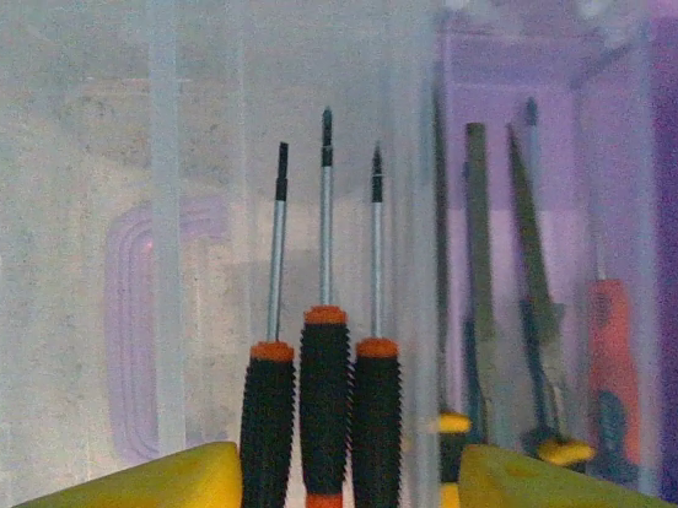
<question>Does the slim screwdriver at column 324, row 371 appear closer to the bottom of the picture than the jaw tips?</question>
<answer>no</answer>
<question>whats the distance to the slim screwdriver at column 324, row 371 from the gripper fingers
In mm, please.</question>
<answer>29 millimetres</answer>
